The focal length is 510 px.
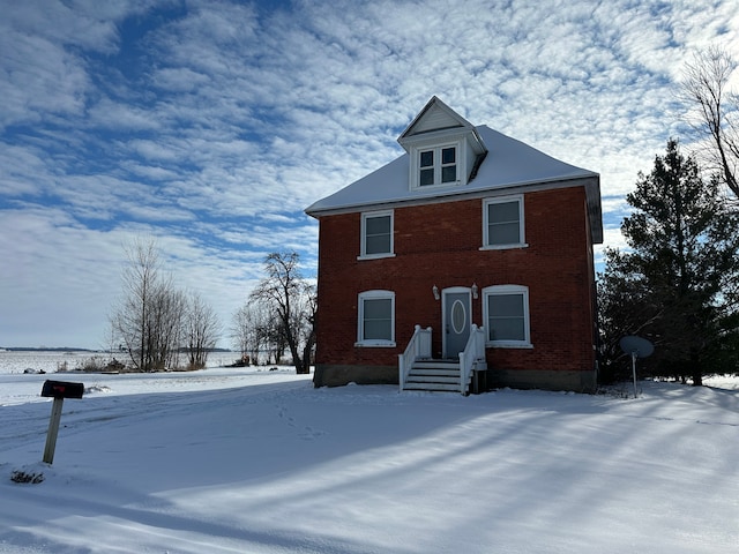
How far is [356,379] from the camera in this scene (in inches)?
668

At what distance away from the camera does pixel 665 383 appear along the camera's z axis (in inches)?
752

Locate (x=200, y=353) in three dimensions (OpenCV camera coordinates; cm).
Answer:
(-1645, 747, 4925)

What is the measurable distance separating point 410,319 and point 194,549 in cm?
1310

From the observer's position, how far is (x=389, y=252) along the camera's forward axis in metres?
17.2

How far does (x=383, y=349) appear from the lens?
16.8 metres

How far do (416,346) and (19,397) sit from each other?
1240cm

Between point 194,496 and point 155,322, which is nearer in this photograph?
point 194,496

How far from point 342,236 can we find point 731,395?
45.8 ft

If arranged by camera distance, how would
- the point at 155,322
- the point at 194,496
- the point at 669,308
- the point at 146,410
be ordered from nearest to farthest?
the point at 194,496
the point at 146,410
the point at 669,308
the point at 155,322

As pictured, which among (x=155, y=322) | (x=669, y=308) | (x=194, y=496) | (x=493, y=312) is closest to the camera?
(x=194, y=496)

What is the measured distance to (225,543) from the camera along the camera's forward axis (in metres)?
3.89

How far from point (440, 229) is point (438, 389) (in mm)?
5394

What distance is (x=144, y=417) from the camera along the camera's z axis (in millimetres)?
11344

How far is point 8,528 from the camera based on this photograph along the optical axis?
415 centimetres

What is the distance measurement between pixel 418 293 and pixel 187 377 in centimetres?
1642

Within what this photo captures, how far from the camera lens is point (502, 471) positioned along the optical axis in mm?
5996

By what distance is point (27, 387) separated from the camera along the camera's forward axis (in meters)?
19.5

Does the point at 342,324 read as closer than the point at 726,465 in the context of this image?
No

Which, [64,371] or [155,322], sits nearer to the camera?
[64,371]

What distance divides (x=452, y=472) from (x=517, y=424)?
3514 mm

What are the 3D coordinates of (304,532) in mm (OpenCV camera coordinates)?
(-520, 2040, 4039)

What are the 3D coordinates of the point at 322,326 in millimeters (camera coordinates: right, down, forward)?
(-1643, 1725, 17797)
